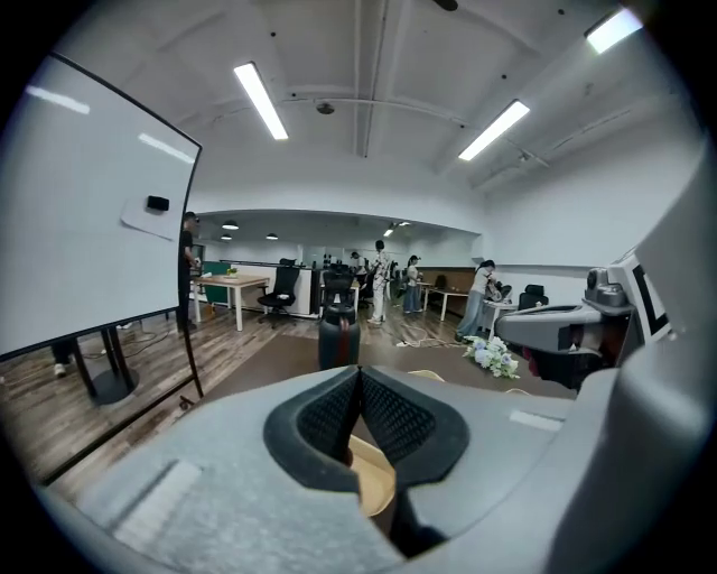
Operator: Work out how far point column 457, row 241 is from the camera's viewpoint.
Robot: about 13.4 feet
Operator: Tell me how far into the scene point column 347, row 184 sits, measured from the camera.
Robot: about 9.5 feet
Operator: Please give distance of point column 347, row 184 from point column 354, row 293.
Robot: about 7.0 feet
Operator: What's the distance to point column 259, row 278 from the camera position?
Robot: about 8.9 feet
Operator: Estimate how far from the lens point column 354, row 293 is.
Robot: about 11.3 feet
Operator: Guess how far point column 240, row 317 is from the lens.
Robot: about 7.2 feet
